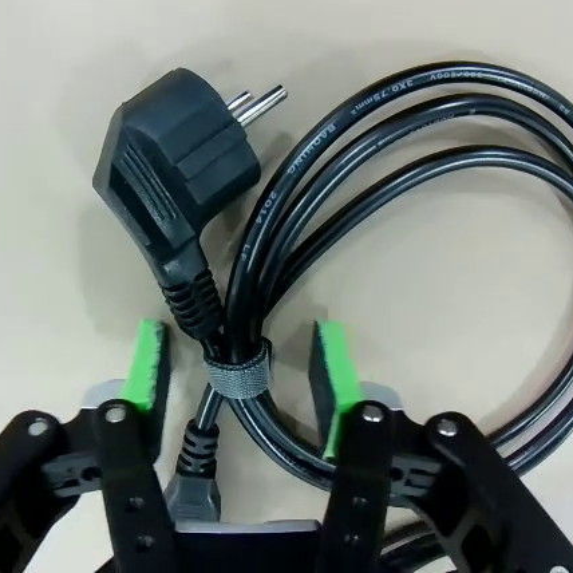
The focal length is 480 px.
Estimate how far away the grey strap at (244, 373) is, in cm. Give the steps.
True size ~ 1.8 cm
Edges: (209, 382), (269, 368)
Apparent size = sqrt((269 - 209)**2 + (382 - 368)**2) = 62 px
Depth = focal length * true size / apparent size = 480 * 1.8 / 62 = 13.9 cm
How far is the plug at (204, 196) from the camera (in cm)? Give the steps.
True size ~ 3.5 cm
Edges: (133, 241), (258, 163)
Apparent size = sqrt((258 - 133)**2 + (241 - 163)**2) = 147 px
Depth = focal length * true size / apparent size = 480 * 3.5 / 147 = 11.4 cm
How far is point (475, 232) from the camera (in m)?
0.142
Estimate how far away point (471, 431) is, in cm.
9.5
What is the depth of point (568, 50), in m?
0.123
